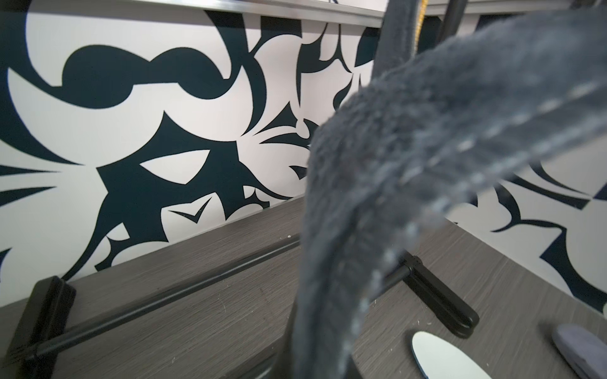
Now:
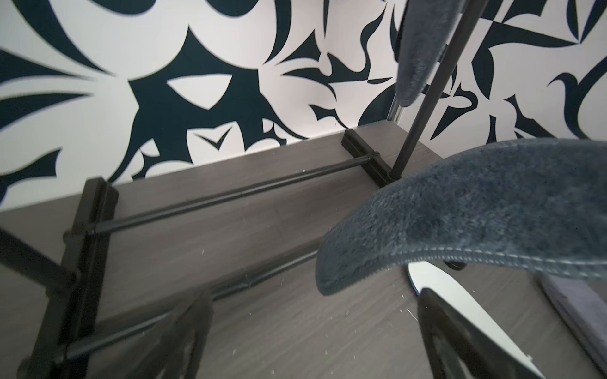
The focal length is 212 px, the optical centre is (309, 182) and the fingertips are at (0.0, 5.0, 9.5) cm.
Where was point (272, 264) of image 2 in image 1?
[257, 368]
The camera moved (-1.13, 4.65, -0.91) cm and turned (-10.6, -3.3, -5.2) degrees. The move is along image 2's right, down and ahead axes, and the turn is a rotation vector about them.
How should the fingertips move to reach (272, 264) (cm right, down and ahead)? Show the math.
Same point in image 1: (257, 368)
Lens distortion: small, but non-square pixels can throw off triangulation
Depth ~ 32.3 cm
Right of the camera ~ -5.7 cm
Down from the camera ~ 11.7 cm
From the fingertips = (right, down, depth) - fingertips = (-5.7, 11.7, 32.3) - (0.0, 5.0, 9.5) = (-5.7, 6.7, 22.8) cm
Between the fingers? no
